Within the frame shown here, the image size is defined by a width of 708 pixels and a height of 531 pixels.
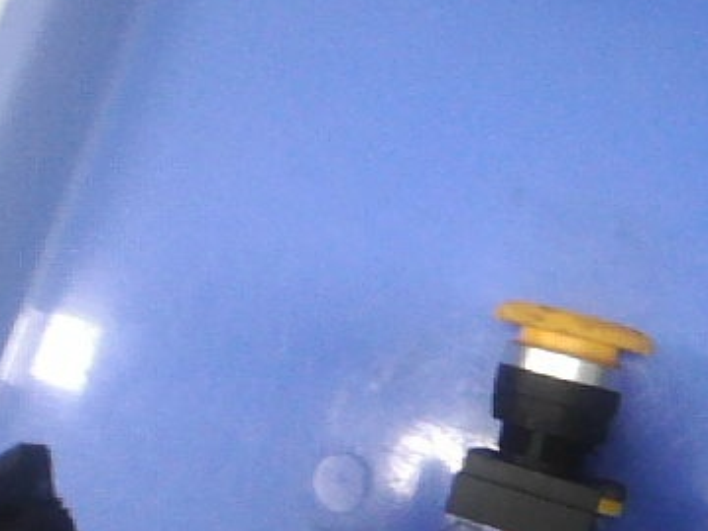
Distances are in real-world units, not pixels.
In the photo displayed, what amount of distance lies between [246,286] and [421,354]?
5.5 cm

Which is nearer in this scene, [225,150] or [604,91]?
[604,91]

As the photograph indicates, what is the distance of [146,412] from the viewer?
10.81 inches

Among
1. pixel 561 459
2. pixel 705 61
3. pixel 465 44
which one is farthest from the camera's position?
pixel 465 44

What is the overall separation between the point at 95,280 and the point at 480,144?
119mm

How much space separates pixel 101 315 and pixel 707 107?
0.586ft

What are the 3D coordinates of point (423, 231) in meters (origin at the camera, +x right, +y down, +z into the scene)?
(0.019, -0.010, 0.267)

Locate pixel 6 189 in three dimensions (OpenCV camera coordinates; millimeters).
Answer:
(-96, -21, 278)

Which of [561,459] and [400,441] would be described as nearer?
[561,459]

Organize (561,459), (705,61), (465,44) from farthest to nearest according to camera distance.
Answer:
(465,44) > (705,61) > (561,459)

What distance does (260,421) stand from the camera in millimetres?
266

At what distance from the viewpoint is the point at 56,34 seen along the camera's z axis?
28.1cm

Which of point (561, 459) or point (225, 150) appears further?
point (225, 150)

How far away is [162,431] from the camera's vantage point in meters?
0.272

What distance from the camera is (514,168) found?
263 millimetres

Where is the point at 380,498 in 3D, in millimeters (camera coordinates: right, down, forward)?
(7, 62, 254)

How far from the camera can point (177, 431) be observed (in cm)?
27.1

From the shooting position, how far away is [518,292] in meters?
0.256

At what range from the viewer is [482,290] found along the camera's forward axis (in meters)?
0.259

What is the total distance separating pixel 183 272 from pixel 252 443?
0.054 meters

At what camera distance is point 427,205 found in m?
0.268

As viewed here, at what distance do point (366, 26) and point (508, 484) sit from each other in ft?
0.463

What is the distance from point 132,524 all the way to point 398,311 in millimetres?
93
